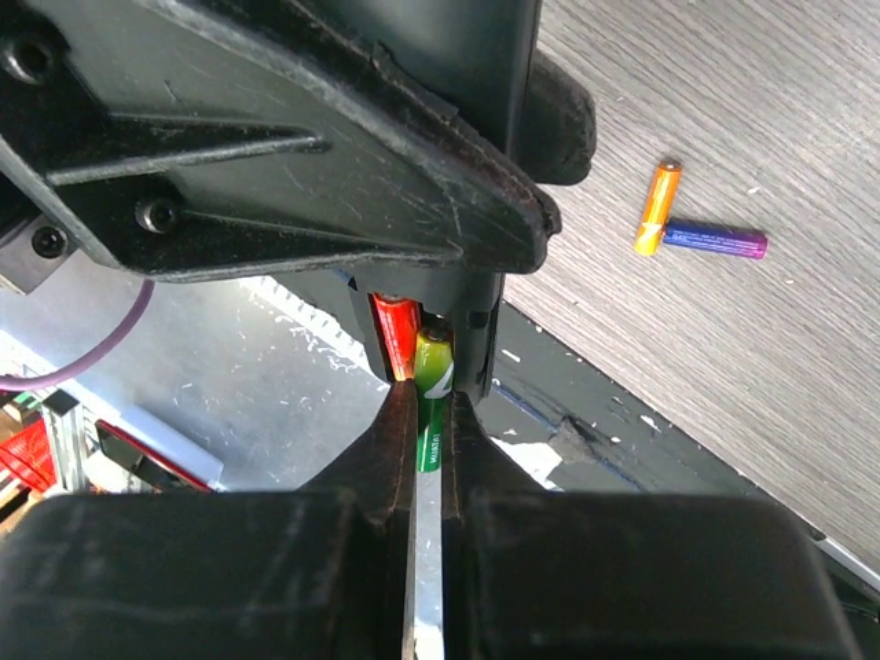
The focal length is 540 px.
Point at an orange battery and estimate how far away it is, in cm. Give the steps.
Pixel: (656, 209)
Edge pixels: (644, 254), (671, 162)
Apparent span = sqrt((671 - 644)**2 + (254 - 162)**2) = 96 px
True span ~ 4.3 cm
Depth = focal length * true span / apparent span = 540 * 4.3 / 96 = 24.2 cm
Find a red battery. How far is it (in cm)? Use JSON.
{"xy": [396, 336], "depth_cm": 13.1}
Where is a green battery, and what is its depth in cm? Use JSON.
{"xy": [433, 374], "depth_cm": 13.4}
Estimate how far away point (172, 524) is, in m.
0.033
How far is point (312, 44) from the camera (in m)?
0.066
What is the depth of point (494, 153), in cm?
7.5
